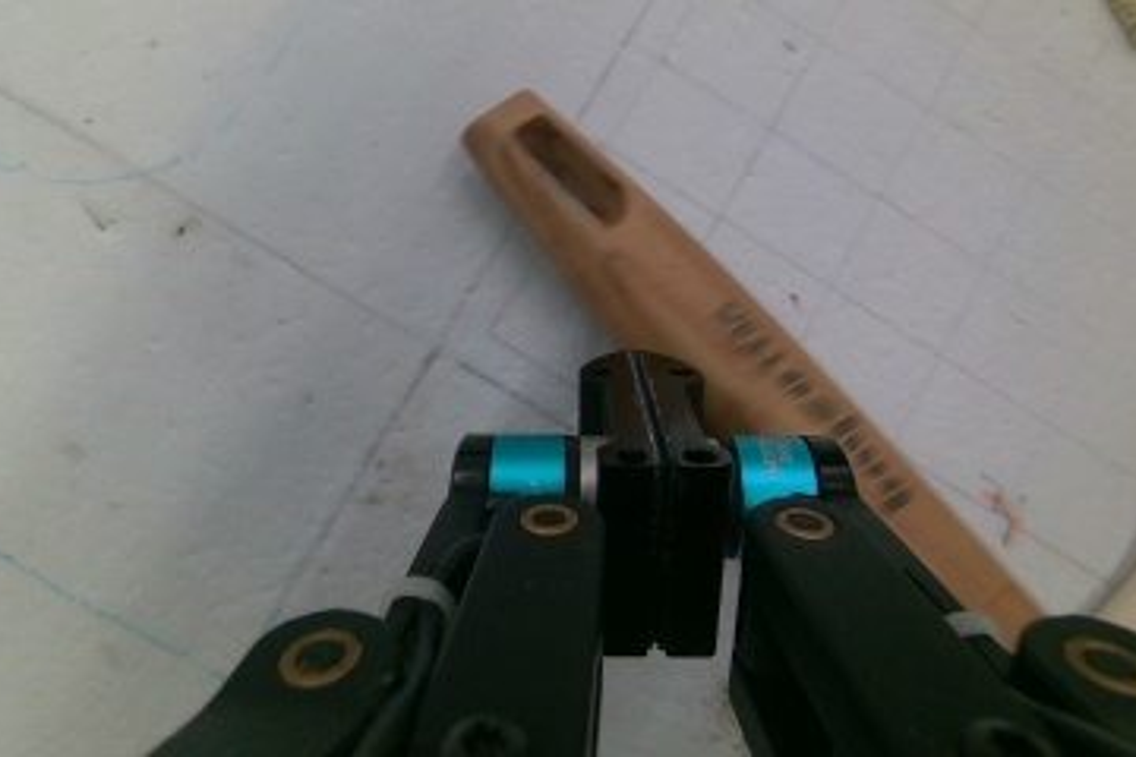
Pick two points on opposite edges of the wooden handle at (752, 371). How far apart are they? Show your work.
Physical size ≈ 1.6 cm
Edges: (708, 416), (788, 336)
Apparent size = √((788 - 708)² + (416 - 336)²) = 113 px
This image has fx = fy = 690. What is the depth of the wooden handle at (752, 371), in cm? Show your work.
Depth = focal length · physical size / apparent size = 690 · 1.6 / 113 = 9.8 cm
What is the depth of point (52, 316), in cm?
11.3
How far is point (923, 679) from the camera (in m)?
0.048
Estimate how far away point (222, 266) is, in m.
0.116
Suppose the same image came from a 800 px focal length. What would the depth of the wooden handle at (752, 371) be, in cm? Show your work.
Depth = focal length · physical size / apparent size = 800 · 1.6 / 113 = 11.3 cm
